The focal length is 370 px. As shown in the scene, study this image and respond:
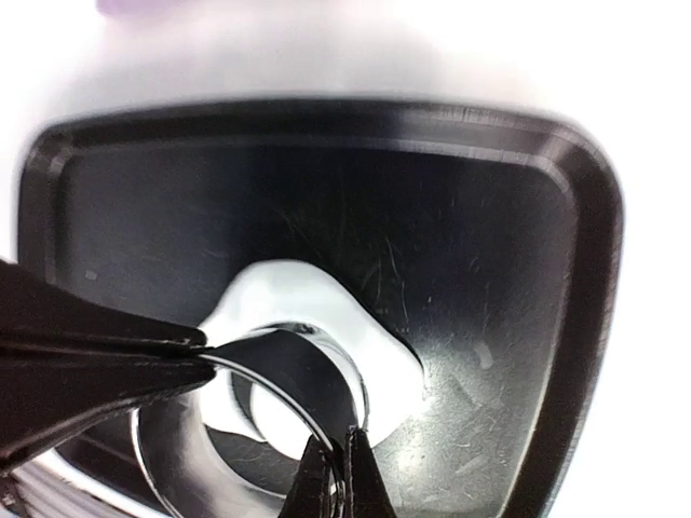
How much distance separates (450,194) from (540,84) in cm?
7.3

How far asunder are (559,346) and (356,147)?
137 mm

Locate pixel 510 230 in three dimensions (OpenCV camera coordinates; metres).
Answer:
(0.078, -0.013, 0.156)

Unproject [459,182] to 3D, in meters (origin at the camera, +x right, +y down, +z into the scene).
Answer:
(0.055, -0.034, 0.159)

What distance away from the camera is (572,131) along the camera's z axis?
0.128 metres

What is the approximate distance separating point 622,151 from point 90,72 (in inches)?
12.75

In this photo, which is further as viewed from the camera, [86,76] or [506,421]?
[86,76]

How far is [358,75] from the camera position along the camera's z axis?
16.2cm

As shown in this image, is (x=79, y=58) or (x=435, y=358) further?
(x=79, y=58)

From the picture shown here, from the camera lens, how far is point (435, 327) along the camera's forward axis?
0.543 feet

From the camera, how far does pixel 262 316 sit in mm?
176

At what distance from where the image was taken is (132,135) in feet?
0.611

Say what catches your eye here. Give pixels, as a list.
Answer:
- thin metal ring (297,362)

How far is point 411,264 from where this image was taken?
16.6 centimetres

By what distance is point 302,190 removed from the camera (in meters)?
0.173

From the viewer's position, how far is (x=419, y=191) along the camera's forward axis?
162 millimetres

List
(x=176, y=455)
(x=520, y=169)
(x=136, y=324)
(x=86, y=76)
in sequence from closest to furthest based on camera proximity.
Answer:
(x=136, y=324)
(x=176, y=455)
(x=520, y=169)
(x=86, y=76)

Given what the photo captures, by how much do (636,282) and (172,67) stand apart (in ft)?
0.906
